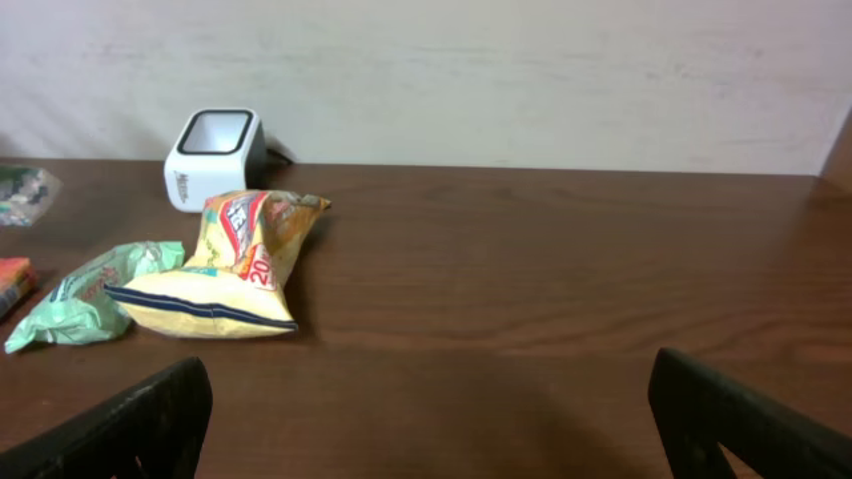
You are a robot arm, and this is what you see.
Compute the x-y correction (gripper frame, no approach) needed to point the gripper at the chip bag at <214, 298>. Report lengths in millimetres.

It's 140 mm left and 86 mm down in the gripper's frame.

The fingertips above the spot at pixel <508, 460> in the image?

Yes.

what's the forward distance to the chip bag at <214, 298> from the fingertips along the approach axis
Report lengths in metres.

Around 0.172 m to go.

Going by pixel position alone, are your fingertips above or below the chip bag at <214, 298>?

The fingertips appear below the chip bag at <214, 298> in the picture.

